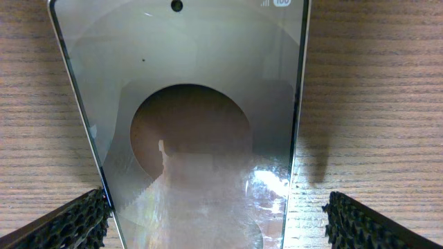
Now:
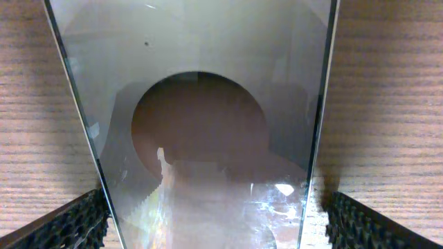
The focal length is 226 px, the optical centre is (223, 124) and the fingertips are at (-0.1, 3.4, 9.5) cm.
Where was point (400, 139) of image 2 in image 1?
[371, 140]
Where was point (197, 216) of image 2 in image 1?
[191, 211]
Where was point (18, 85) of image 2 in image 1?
[26, 95]
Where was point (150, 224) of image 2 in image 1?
[148, 220]
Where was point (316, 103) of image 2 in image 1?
[293, 109]
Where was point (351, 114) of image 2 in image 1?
[327, 118]
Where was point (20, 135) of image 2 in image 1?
[26, 141]
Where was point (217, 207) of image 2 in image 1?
[208, 203]
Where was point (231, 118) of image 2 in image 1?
[220, 124]
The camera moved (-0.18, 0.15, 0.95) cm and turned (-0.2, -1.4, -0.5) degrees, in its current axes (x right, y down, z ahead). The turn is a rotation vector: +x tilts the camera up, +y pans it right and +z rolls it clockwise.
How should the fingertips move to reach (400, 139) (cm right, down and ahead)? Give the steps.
In image 1: (371, 140)
Lens distortion: small
Without the rotation = (371, 140) rotated by (0.2, 1.4, 0.5) degrees = (379, 141)
Shift in x = 379 - 400 = -21 px
Pixels from centre = 379 - 223 = 156 px
Depth = (focal length × move right - pixels from centre × move ahead) / shift = (226 × (-0.18) - 156 × 0.95) / (-21) = (-40.68 - 148.2) / (-21) = -188.88 / (-21) = 9.0 cm
Right of the camera ≈ 7.2 cm
Down from the camera ≈ 0.6 cm
Offset = (right, down, depth) - fingertips = (7.2, 0.6, 9.0) - (-0.1, 3.4, 9.5) = (7.3, -2.8, -0.5) cm
Between the fingers? no
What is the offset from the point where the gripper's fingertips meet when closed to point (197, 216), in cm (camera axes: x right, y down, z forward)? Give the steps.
In image 1: (191, 211)
Lens distortion: small
Without the rotation = (191, 211) rotated by (0.2, 1.4, 0.5) degrees = (196, 210)
Shift in y = 210 - 216 = -6 px, too small to triangulate
Depth ≈ 9.9 cm
Right of the camera = (x - centre x) × depth / focal length = (197 - 223) × 9.9 / 226 = -1.1 cm
Down from the camera = (y - centre y) × depth / focal length = (216 - 124) × 9.9 / 226 = 4.0 cm
Offset = (right, down, depth) - fingertips = (-1.1, 4.0, 9.9) - (-0.1, 3.4, 9.5) = (-1.0, 0.6, 0.4) cm
Between the fingers? yes
